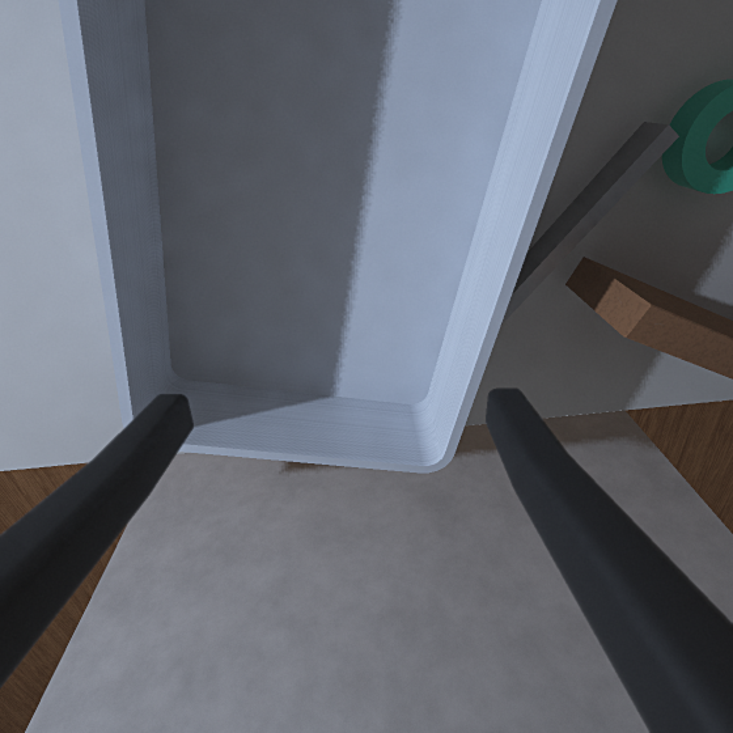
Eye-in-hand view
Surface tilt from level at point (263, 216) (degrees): 0
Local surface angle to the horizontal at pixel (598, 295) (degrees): 90
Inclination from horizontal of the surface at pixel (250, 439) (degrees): 90
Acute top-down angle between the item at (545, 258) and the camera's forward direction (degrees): 39
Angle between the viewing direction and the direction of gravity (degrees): 32
